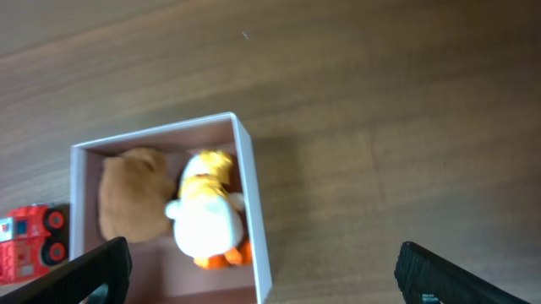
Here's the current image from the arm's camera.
**Find a brown plush. Give the pixel, then the depth in millimeters.**
<131, 193>, 288 mm

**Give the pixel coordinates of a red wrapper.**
This photo doesn't show any red wrapper.

**What's the spatial distance between the point at <427, 211> and the truck near <30, 241>?**
approximately 487 mm

**how far away is the point at <336, 37> from the camera in this shot**
approximately 399 mm

**Where in the image do you see the duck, and how far from the camera (in millimeters)?**
<207, 221>, 291 mm

